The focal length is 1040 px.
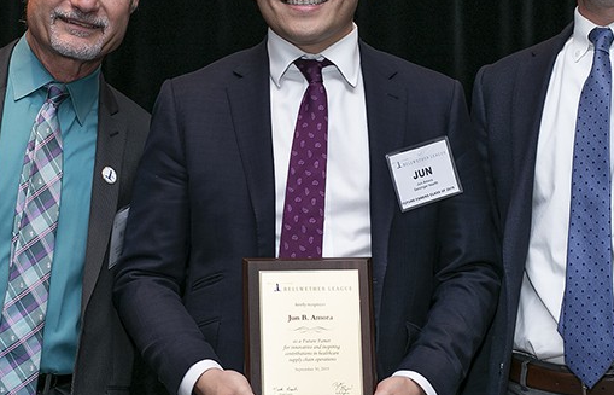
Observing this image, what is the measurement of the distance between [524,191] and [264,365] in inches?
27.0

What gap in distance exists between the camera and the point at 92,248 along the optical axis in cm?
220

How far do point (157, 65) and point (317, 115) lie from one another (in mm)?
2051

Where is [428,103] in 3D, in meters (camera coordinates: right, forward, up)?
(0.26, 2.21, 0.20)

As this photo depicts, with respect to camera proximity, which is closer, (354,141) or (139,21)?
(354,141)

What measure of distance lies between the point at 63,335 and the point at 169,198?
1.21ft

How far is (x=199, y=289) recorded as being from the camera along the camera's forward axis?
209cm

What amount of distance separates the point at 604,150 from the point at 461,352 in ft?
1.65

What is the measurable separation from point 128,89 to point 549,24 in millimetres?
1706

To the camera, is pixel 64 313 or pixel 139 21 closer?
pixel 64 313

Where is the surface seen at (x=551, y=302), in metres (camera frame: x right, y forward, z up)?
(0.50, 2.11, -0.21)

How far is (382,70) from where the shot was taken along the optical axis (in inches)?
87.6

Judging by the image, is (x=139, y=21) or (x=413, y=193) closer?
(x=413, y=193)

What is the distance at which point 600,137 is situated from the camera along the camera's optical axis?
6.93 ft

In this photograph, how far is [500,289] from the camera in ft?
7.25

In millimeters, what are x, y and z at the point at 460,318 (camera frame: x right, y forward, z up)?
(306, 2074, -241)

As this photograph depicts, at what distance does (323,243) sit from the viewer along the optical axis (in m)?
2.07

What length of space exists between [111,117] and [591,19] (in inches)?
43.1

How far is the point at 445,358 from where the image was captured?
2001 millimetres

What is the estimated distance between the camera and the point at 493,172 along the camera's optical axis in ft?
7.65

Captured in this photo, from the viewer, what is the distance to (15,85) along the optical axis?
2.30 metres
